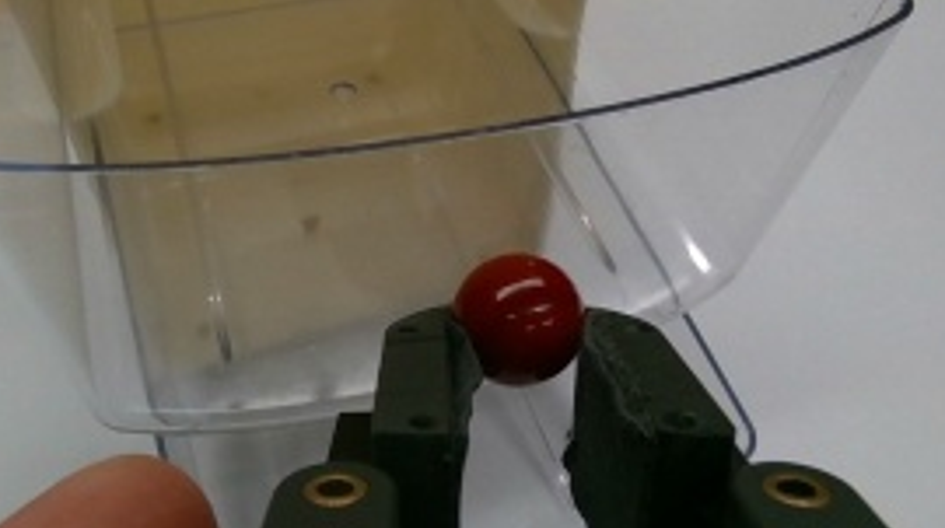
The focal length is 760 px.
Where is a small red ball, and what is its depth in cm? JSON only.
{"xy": [516, 305], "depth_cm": 11.2}
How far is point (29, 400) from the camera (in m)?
0.241
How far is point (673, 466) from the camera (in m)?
0.078
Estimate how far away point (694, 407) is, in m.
0.083
